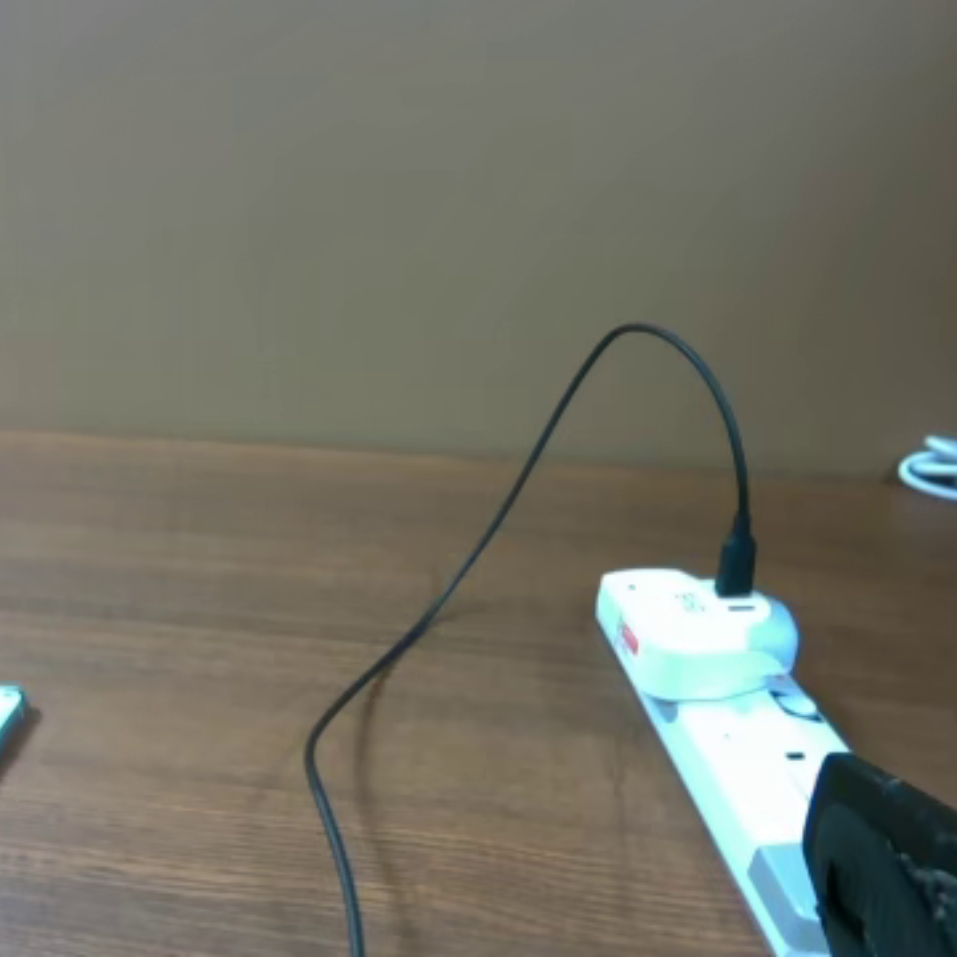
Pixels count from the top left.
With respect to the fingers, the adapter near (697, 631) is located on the right.
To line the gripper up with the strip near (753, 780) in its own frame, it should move 13 centimetres to the right and 16 centimetres down.
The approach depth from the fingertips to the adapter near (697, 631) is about 22 centimetres.
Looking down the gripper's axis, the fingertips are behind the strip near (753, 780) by 17 centimetres.
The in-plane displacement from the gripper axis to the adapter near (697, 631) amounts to 12 centimetres to the right and 13 centimetres down.
